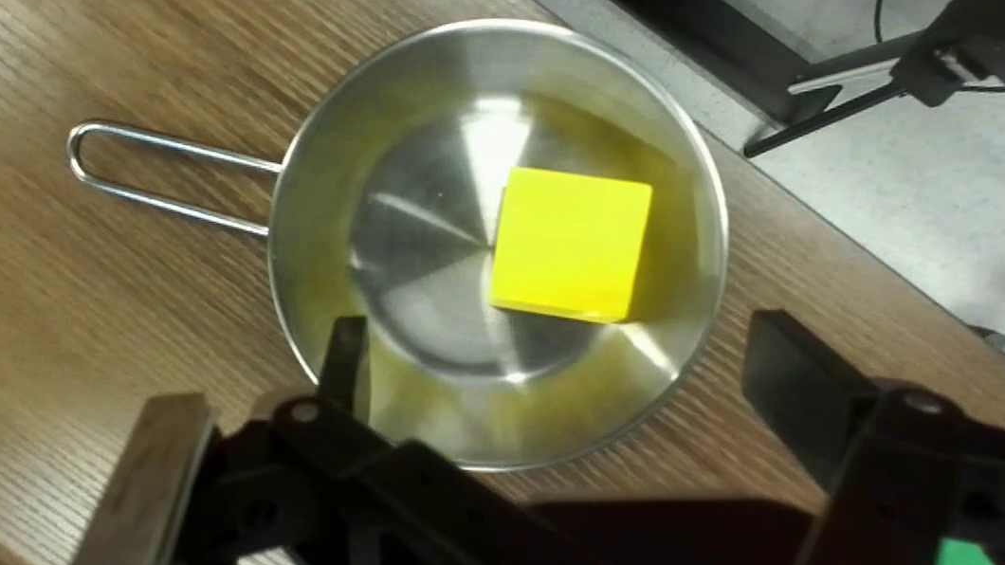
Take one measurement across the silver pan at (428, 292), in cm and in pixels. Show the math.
Physical size ~ 12.5 cm
Edge pixels: (294, 350), (568, 30)
Size in the image = sqrt((568 - 294)**2 + (350 - 30)**2) = 421 px
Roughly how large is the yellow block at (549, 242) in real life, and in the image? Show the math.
Physical size ~ 4.2 cm
Edge pixels: (497, 234), (640, 256)
Size in the image = sqrt((640 - 497)**2 + (256 - 234)**2) = 145 px
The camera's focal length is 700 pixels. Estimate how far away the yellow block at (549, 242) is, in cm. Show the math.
Depth = focal length * physical size / size in the image = 700 * 4.2 / 145 = 20.3 cm
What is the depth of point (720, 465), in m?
0.237
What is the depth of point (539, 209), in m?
0.202
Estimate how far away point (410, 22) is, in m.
0.223
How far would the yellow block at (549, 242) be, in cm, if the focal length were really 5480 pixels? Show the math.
Depth = focal length * physical size / size in the image = 5480 * 4.2 / 145 = 158.7 cm
